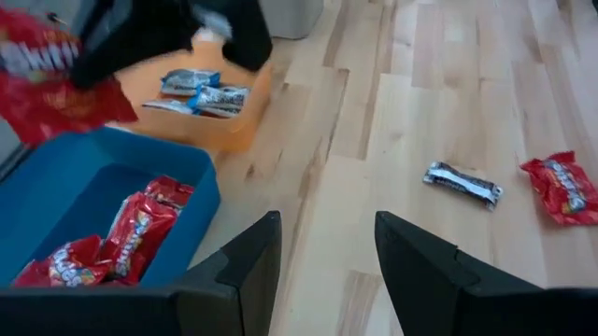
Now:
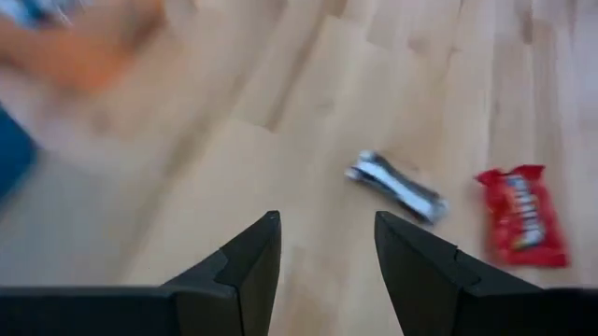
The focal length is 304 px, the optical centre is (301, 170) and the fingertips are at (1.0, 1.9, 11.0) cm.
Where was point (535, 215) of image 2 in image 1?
[574, 187]
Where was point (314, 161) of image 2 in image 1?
[398, 175]
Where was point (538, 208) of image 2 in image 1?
[575, 182]
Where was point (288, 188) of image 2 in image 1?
[383, 195]
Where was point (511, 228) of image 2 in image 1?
[557, 198]
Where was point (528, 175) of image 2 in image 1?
[562, 159]
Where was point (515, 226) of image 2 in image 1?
[560, 196]
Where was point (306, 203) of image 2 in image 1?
[399, 203]
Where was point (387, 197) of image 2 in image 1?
[458, 190]
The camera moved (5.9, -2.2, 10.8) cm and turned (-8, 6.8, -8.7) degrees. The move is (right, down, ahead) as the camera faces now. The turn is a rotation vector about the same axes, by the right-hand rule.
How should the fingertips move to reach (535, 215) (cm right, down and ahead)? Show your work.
In image 1: (574, 187)
Lens distortion: small
With the camera's turn undone = (574, 187) rotated by (8, -6.8, 8.7) degrees = (512, 180)
Shift in y = 180 - 215 = -35 px
Pixels from centre = 180 - 170 = 10 px
Depth = (focal length · move down - pixels from centre · move ahead) / shift = (304 · (-2.2) - 10 · 10.8) / (-35) = (-668.8 - 108) / (-35) = -776.8 / (-35) = 22.2 cm
Right of the camera ≈ 17.4 cm
Down from the camera ≈ 3.3 cm
Offset = (right, down, depth) - fingertips = (17.4, 3.3, 22.2) - (1.0, 1.9, 11.0) = (16.4, 1.4, 11.2) cm
Between the fingers? no
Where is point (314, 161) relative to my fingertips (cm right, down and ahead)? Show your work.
In image 1: (398, 175)
Lens distortion: small
With the camera's turn undone = (398, 175) rotated by (8, -6.8, 8.7) degrees = (361, 145)
Shift in x = 361 - 314 = 47 px
Pixels from centre = 361 - 301 = 60 px
Depth = (focal length · move right - pixels from centre · move ahead) / shift = (304 · 5.9 - 60 · 10.8) / 47 = (1793.6 - 648) / 47 = 1145.6 / 47 = 24.4 cm
Right of the camera = (x - centre x) · depth / focal length = (314 - 301) · 24.4 / 304 = 1.0 cm
Down from the camera = (y - centre y) · depth / focal length = (161 - 170) · 24.4 / 304 = -0.7 cm
Offset = (right, down, depth) - fingertips = (1.0, -0.7, 24.4) - (1.0, 1.9, 11.0) = (0.0, -2.6, 13.4) cm
Between the fingers? no
